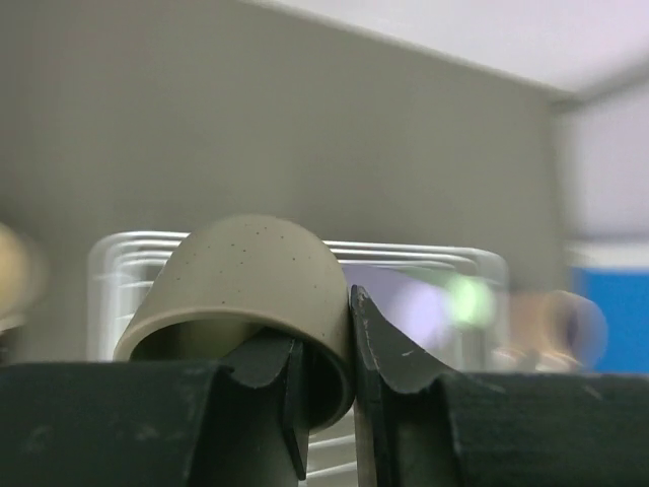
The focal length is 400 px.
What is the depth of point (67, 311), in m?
0.37
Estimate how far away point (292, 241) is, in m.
0.12
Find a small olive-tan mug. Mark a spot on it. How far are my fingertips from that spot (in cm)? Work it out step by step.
Where the fingertips would meet: pixel (332, 295), depth ≈ 14.9 cm
Small olive-tan mug: pixel (248, 273), depth ≈ 10.0 cm
Forward = object depth - fingertip depth = 10.0 - 14.9 = -4.9 cm
Right of the fingertips ≈ -2.1 cm
Down from the fingertips ≈ -1.2 cm
Distance = √(forward² + right² + down²) = √((-4.9)² + (-2.1)² + (-1.2)²) = 5.5 cm
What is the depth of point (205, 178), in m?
0.44
